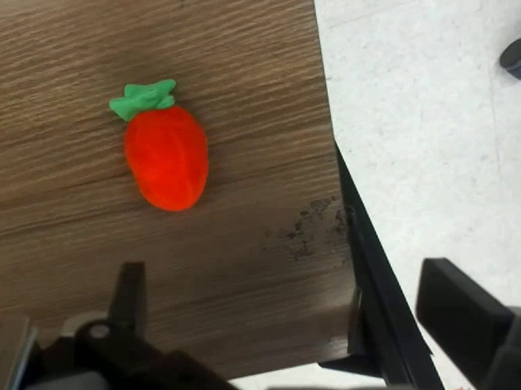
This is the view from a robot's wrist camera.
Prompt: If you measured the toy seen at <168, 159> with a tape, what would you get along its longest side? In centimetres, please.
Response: 7.5 centimetres

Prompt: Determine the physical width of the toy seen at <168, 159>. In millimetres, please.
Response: 45 millimetres

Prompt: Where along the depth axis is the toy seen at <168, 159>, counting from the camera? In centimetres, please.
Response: 26.5 centimetres

